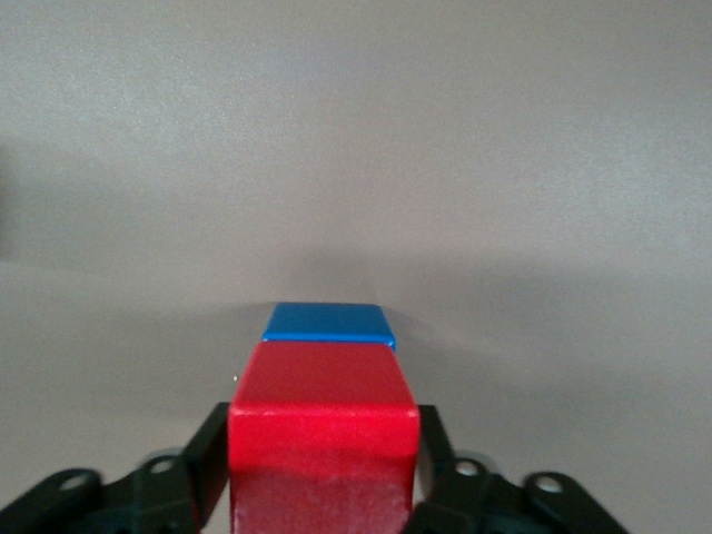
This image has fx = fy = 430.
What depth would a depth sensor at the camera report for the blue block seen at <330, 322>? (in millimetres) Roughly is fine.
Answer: 176 mm
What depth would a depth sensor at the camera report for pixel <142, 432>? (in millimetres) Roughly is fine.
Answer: 211 mm
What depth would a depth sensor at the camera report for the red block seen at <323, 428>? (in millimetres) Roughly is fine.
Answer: 114 mm
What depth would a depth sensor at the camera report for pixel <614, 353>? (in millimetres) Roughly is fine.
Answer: 217 mm
